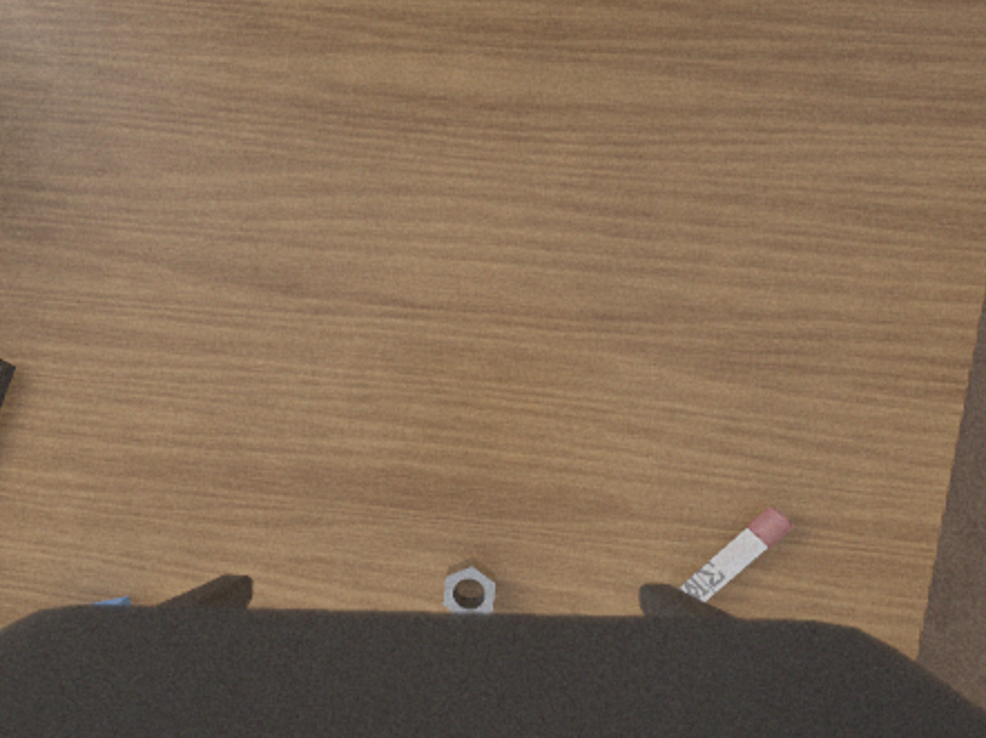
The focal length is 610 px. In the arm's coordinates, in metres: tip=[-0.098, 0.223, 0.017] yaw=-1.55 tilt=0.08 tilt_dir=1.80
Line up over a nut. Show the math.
Nut: pixel (476, 574)
Spot straight below the gripper: (463, 492)
Gap right in the picture ≈ 0.004 m
Gap up in the picture ≈ -0.024 m
Picture right, in the arm's axes = (cos(yaw), sin(yaw)) = (cos(-1.55), sin(-1.55)) = (0.021, -1.000)
Picture up, in the arm's axes = (-sin(yaw), cos(yaw)) = (1.000, 0.021)
Move = gap right × picture right + gap up × picture up = 0.004 × (0.021, -1.000) + (-0.024) × (1.000, 0.021) = (-0.024, -0.005) m
New position = tip + move = (-0.098, 0.223) + (-0.024, -0.005) = (-0.122, 0.218) m
Distance to move = √((-0.024)² + (-0.005)²) = 0.025 m
Already lined up (within 0.02 m)? 0.025 ≥ 0.02, so no
